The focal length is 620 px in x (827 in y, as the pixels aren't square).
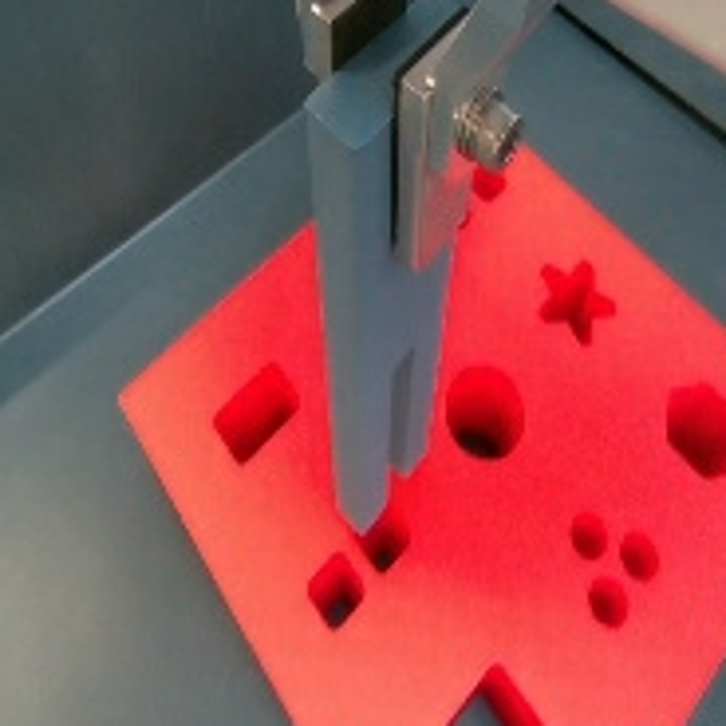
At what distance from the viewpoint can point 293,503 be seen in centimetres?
26.1

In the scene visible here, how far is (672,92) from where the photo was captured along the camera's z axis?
41.7cm

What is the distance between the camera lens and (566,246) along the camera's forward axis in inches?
12.21

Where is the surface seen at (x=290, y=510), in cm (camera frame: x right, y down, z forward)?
(-3.1, 4.6, 26.0)

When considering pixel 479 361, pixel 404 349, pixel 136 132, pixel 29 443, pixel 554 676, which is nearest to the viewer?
pixel 404 349

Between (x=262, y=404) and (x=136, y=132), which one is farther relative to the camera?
(x=136, y=132)

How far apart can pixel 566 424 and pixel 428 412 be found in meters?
0.08

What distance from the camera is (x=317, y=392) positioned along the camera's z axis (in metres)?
0.28

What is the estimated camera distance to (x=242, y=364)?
288 mm

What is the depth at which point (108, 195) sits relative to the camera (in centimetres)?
36.3

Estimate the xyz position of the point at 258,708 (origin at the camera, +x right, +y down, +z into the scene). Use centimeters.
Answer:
(-4.6, 11.5, 27.7)

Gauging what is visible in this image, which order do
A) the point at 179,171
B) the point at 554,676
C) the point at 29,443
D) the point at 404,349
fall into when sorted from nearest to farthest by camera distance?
the point at 404,349 → the point at 554,676 → the point at 29,443 → the point at 179,171

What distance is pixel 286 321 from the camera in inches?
11.66

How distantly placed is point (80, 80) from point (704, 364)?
332 millimetres

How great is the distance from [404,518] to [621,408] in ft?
0.34

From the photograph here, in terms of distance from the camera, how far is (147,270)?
0.37m

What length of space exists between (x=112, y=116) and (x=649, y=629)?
32.7 centimetres

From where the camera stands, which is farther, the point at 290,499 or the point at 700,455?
the point at 700,455

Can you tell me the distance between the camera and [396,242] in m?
0.15

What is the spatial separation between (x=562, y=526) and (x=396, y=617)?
7.3 cm

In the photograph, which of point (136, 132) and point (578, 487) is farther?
point (136, 132)

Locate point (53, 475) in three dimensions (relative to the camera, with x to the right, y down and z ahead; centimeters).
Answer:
(-16.2, 4.4, 32.2)

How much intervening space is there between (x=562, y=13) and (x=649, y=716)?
0.38 m
